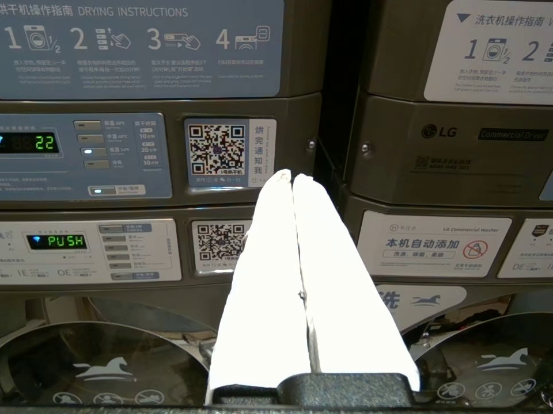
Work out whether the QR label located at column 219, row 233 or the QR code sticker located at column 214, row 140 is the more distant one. QR label
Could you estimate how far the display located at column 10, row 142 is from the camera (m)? 0.403
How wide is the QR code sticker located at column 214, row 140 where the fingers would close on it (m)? 0.060
